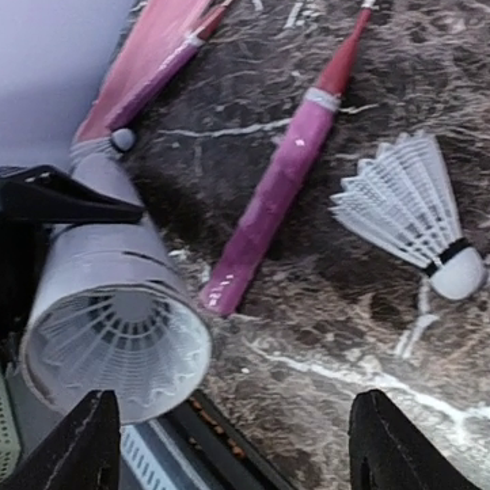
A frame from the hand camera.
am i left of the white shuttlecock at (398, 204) yep
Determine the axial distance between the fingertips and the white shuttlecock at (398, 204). 0.119 meters
